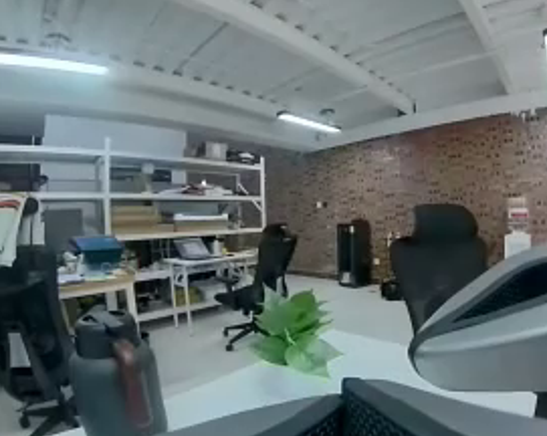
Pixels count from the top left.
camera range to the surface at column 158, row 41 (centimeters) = 282
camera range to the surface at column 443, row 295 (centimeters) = 107
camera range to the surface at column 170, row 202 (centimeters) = 358
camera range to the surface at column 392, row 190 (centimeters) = 454
